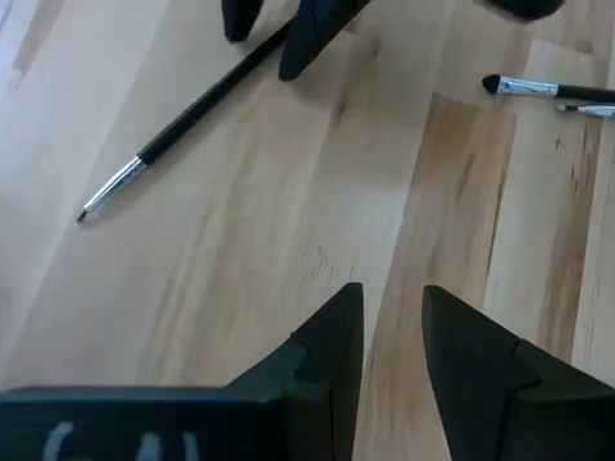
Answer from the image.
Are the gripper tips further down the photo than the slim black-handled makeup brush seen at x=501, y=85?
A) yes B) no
A) yes
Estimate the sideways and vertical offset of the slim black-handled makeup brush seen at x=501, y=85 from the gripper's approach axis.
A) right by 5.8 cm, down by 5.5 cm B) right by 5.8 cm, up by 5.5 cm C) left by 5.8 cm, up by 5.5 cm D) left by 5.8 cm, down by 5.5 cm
B) right by 5.8 cm, up by 5.5 cm
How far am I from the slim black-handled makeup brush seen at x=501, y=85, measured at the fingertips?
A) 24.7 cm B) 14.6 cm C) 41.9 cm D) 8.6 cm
B) 14.6 cm
